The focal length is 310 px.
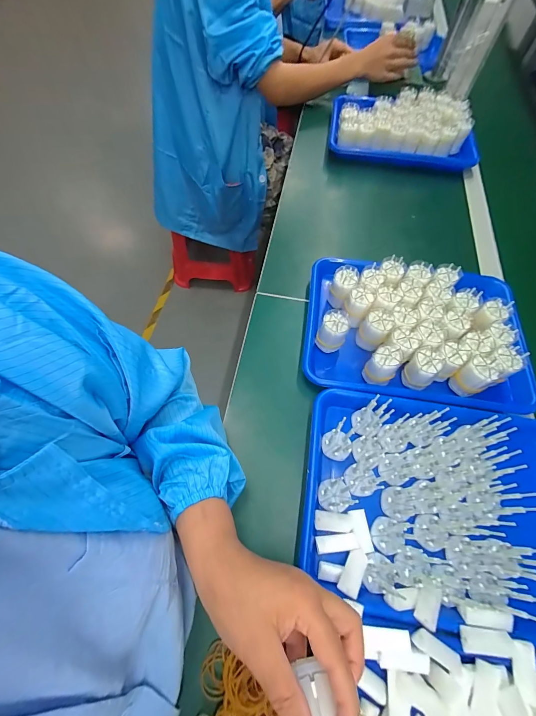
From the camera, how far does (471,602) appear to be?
0.31m

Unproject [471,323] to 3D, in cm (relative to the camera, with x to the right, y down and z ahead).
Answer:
(29.2, -4.8, 45.2)

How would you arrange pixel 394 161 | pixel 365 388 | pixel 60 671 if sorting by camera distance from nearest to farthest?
pixel 60 671 < pixel 365 388 < pixel 394 161

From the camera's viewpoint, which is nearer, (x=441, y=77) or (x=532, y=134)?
(x=441, y=77)

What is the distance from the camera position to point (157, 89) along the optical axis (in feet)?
3.04

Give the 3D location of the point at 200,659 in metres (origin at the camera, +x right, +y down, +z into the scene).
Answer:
(-0.069, 0.309, 0.300)

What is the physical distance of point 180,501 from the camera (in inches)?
10.88

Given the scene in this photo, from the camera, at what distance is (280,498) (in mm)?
387

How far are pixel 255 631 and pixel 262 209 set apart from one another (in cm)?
116.8

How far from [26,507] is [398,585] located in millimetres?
354

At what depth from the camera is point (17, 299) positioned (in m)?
0.19

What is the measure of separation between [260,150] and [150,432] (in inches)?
39.06

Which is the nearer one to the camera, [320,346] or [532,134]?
[320,346]

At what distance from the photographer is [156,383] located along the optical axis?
297mm

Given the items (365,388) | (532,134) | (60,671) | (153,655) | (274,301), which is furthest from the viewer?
(532,134)

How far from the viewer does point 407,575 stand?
329mm

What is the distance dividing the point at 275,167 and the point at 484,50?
0.59 metres

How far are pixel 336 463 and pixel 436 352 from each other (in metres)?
0.20

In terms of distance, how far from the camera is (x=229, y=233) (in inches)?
47.91

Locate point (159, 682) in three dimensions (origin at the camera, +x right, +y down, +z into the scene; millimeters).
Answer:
(-96, 285, 255)

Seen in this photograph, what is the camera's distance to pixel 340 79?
0.85 m

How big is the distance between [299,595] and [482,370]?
36.4 centimetres

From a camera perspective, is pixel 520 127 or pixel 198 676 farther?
pixel 520 127
